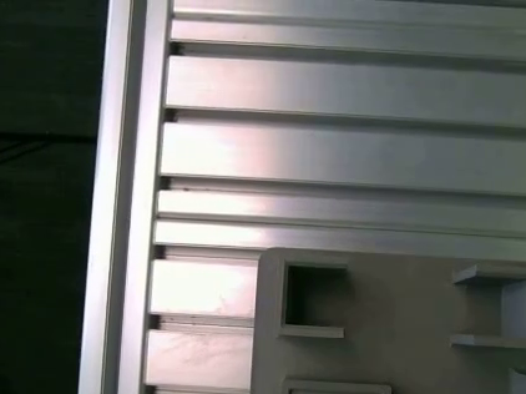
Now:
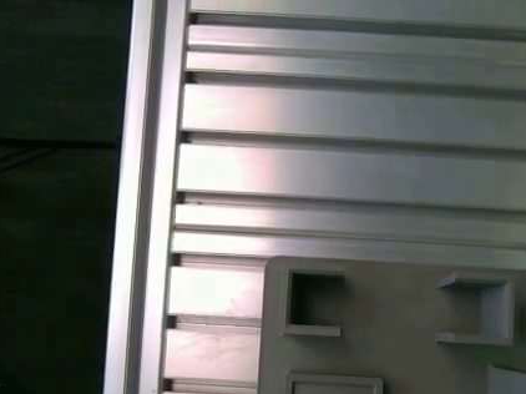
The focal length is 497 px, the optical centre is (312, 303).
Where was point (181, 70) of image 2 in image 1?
[165, 41]
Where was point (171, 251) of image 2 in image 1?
[153, 242]
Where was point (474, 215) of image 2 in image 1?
[492, 202]
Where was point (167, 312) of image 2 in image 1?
[149, 310]
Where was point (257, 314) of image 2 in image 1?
[249, 313]
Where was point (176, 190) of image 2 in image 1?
[159, 174]
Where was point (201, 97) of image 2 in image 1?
[187, 71]
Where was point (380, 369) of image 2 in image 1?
[388, 375]
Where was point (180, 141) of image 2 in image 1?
[163, 120]
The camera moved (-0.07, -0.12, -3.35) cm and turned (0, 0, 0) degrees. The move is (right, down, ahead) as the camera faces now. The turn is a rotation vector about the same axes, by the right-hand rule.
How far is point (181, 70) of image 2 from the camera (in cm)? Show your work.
Match in image 1: (165, 41)
Lens distortion: small
Without the rotation = (165, 41) rotated by (0, 0, 0) degrees = (165, 41)
Disparity in y = 41 − 70 = -29 px
Pixels from centre = 41 − 303 = -262 px
Depth = (focal length × move down − pixels from centre × move ahead) / disparity = (497 × (-0.12) − (-262) × (-3.35)) / (-29) = (-59.64 − 877.7) / (-29) = -937.34 / (-29) = 32.3 cm
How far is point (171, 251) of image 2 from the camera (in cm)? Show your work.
Match in image 1: (153, 242)
Lens distortion: small
Without the rotation = (153, 242) rotated by (0, 0, 0) degrees = (153, 242)
Disparity in x = 153 − 171 = -18 px
Pixels from centre = 153 − 312 = -159 px
Depth = (focal length × move right − pixels from centre × move ahead) / disparity = (497 × (-0.07) − (-159) × (-3.35)) / (-18) = (-34.79 − 532.65) / (-18) = -567.44 / (-18) = 31.5 cm
